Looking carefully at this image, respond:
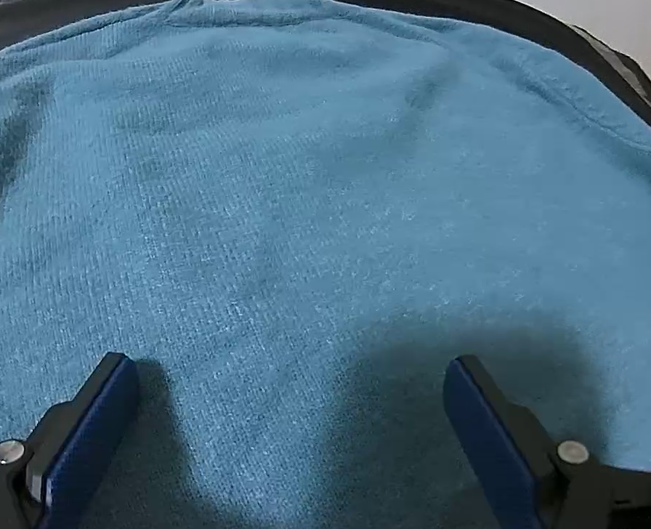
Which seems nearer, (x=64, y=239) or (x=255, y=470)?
(x=255, y=470)

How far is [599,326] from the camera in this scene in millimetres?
175

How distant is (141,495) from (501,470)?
3.40 inches

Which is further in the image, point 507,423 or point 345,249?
point 345,249

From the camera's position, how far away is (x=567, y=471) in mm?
72

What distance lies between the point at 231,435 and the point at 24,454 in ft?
0.19

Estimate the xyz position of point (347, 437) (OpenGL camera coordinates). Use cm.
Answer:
(0.7, -4.9, -12.3)

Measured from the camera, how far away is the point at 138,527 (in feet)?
0.31

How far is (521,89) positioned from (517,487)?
28.1 cm

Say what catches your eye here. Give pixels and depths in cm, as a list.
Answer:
- teal knitted sweater (262, 180): 17.0 cm

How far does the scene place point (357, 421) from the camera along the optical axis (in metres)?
0.13

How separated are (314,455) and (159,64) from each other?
19.4cm

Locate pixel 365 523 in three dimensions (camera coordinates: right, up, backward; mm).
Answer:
(12, -70, -110)

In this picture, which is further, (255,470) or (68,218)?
(68,218)

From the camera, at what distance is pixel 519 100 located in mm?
270

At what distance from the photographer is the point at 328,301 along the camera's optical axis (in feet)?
0.48

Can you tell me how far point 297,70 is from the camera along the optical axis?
8.87 inches

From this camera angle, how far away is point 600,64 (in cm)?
47.0
